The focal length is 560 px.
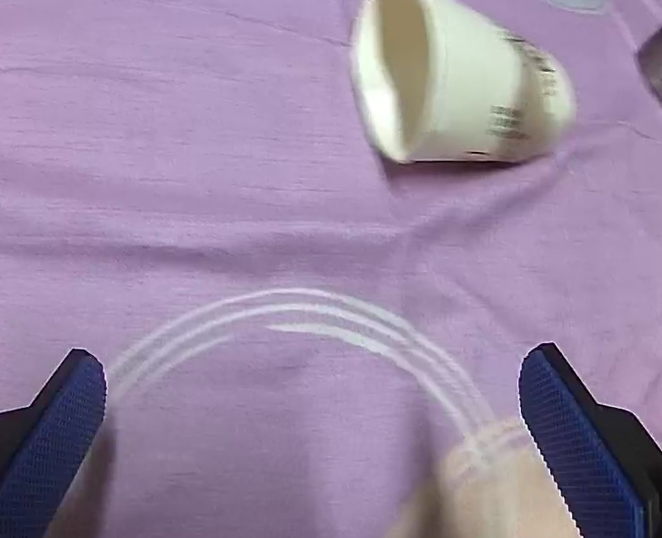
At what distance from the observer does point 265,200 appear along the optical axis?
0.592ft

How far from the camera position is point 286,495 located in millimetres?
147

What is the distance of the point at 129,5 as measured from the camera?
0.633 feet

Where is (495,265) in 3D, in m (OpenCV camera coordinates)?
(0.061, -0.001, 0.202)

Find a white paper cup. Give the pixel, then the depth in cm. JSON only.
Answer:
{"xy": [447, 82], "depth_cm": 17.8}

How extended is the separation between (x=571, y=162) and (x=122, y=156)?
19.7 cm

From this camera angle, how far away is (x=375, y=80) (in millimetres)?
213

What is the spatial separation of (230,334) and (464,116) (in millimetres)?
106

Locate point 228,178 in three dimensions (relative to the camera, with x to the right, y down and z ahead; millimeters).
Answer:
(-33, -29, 180)

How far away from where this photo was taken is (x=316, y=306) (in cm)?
17.3

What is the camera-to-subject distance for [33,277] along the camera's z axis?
0.145 meters

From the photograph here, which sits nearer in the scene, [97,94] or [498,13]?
[97,94]

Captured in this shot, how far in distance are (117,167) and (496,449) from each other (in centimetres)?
15.3

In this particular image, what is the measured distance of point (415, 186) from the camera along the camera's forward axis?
0.670 feet

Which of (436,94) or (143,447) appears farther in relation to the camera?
(436,94)

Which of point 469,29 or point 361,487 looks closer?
point 361,487

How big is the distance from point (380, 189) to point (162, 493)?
0.410ft

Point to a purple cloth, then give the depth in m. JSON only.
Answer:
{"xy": [39, 127], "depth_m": 0.161}

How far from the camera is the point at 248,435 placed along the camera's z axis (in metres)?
0.151
